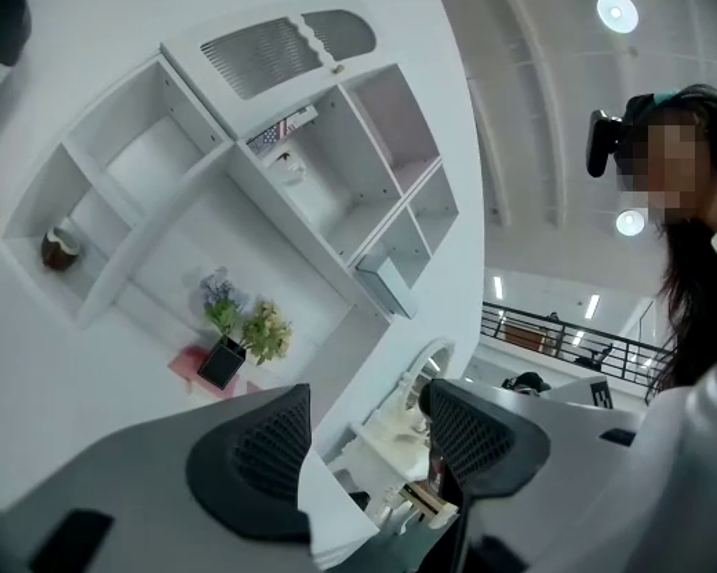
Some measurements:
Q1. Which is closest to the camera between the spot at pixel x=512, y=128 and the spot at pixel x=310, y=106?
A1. spot at pixel x=310, y=106

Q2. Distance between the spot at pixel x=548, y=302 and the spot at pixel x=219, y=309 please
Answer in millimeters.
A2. 7180

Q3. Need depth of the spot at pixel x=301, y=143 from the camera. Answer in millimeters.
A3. 644

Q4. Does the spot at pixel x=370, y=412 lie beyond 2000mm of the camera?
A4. No.

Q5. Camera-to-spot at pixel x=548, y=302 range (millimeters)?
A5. 4696

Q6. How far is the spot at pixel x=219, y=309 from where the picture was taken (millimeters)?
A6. 524

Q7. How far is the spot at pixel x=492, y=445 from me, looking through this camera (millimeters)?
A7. 49

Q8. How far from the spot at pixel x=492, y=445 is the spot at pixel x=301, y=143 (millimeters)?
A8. 854

